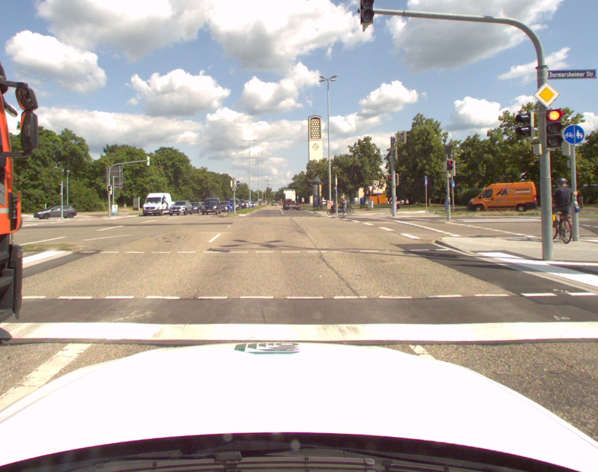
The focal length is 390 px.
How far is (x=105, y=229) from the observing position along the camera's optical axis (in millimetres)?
18764

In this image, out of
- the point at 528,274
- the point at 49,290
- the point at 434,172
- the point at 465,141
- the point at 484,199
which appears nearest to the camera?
the point at 49,290

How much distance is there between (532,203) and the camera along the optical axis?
3253cm

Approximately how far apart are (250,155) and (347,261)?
164ft

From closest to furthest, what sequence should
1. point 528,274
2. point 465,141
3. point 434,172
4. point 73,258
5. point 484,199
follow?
1. point 528,274
2. point 73,258
3. point 484,199
4. point 434,172
5. point 465,141

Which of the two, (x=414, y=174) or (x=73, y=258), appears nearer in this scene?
(x=73, y=258)

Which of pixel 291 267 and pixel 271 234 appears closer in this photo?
pixel 291 267

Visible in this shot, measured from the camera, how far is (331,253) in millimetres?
10442

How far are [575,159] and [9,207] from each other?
133ft

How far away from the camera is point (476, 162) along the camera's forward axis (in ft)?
169

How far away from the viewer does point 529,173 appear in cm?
3968

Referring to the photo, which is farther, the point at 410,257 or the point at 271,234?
the point at 271,234

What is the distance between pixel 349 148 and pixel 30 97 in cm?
5286

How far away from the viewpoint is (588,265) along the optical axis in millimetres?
8421

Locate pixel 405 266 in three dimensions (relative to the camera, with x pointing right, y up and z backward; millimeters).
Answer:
(2158, -604, -8510)

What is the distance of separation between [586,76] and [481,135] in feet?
181

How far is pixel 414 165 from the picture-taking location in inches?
2220

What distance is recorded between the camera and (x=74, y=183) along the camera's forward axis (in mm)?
52267

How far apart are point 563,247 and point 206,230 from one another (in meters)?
12.4

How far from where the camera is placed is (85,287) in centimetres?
632

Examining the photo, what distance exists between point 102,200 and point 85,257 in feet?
190

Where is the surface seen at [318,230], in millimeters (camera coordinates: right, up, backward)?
(740, 257, -16708)

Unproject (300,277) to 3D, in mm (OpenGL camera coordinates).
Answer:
(-9, -738, -7501)
